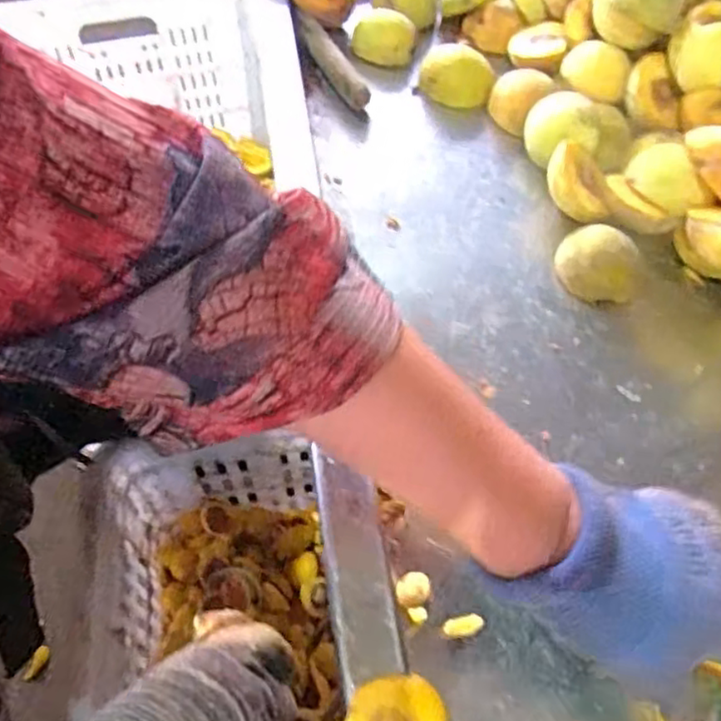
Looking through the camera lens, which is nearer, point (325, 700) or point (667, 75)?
point (667, 75)

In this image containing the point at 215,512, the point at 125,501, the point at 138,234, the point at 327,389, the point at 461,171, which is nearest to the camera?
the point at 138,234

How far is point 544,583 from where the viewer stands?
25.1 cm

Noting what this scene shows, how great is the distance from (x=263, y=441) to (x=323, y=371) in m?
0.321

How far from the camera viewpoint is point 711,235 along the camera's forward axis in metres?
0.396

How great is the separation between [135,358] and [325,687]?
0.448 m

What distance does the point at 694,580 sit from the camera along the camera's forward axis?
0.252m

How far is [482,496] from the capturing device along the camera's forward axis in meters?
0.256

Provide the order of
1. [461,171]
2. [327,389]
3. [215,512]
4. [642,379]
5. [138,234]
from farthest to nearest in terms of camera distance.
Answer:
1. [215,512]
2. [461,171]
3. [642,379]
4. [327,389]
5. [138,234]

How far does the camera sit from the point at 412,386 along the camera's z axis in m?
0.251

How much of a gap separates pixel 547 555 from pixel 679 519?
68 millimetres

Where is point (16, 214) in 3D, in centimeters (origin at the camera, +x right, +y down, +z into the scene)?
(-9.6, -4.2, 19.3)

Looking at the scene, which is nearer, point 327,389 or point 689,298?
point 327,389

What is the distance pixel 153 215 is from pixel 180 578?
1.524ft

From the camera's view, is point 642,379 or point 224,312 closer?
point 224,312

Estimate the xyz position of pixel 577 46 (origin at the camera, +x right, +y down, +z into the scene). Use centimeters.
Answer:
(17.7, -25.7, 51.1)

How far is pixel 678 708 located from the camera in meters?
0.268

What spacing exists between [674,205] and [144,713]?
0.418m

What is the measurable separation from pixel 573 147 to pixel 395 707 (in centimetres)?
38.8

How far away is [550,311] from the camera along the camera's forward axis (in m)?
0.432

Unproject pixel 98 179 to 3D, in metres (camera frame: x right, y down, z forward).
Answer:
(-0.079, -0.056, 0.206)

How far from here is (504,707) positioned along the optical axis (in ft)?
1.027

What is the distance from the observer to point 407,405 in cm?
25.2
